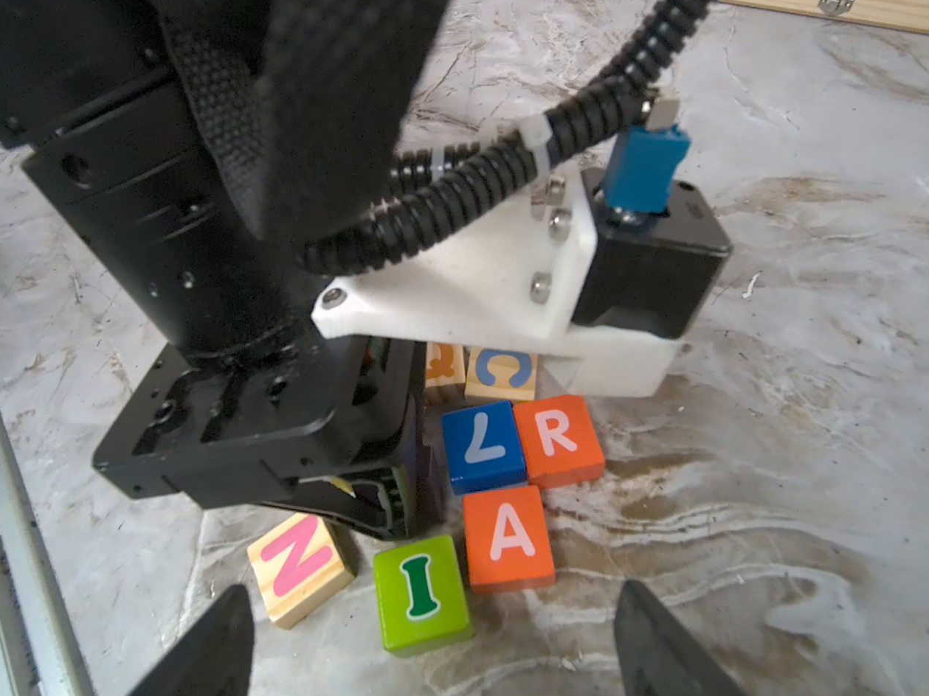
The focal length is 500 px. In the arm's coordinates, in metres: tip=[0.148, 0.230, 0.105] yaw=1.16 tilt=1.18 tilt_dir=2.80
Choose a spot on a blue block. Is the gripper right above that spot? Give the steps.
Blue block: at (482, 434)
Spot straight below the gripper: (483, 681)
Gap right in the picture ≈ 0.005 m
Gap up in the picture ≈ 0.075 m
Picture right, in the arm's axes = (cos(yaw), sin(yaw)) = (cos(1.16), sin(1.16)) = (0.399, 0.917)
Picture up, in the arm's axes = (-sin(yaw), cos(yaw)) = (-0.917, 0.399)
Move = gap right * picture right + gap up * picture up = 0.005 * (0.399, 0.917) + 0.075 * (-0.917, 0.399) = (-0.067, 0.035) m
Target = tip + move = (0.148, 0.230) + (-0.067, 0.035) = (0.081, 0.265) m
Distance to move = sqrt((-0.067)^2 + 0.035^2) = 0.076 m
Lined up (within 0.02 m)? 0.076 >= 0.02, so no
